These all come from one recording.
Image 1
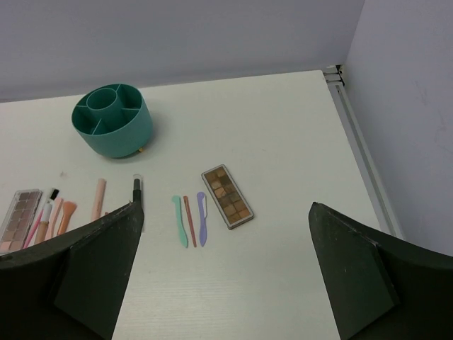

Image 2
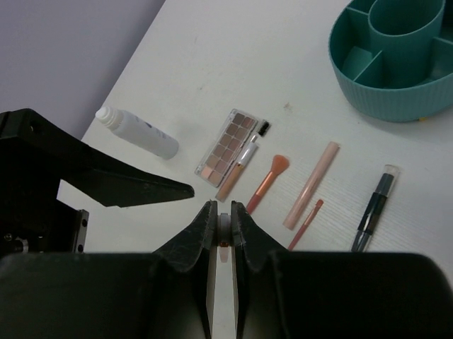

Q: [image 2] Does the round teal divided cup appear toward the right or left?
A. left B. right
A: B. right
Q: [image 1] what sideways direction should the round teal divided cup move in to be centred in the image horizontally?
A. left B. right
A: B. right
